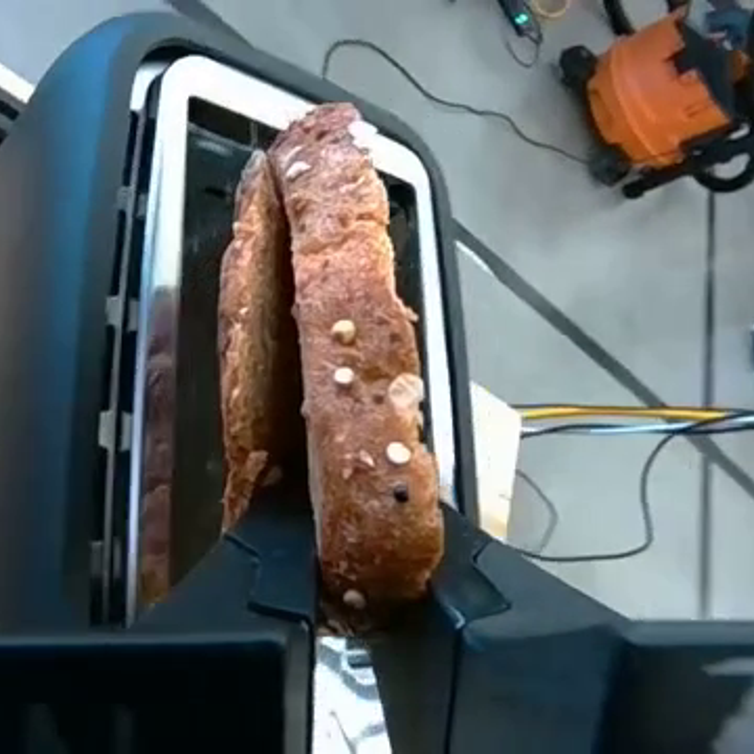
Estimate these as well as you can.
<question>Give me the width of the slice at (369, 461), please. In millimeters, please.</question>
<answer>roughly 14 mm</answer>
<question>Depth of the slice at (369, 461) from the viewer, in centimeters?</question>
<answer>Roughly 7.4 cm.</answer>
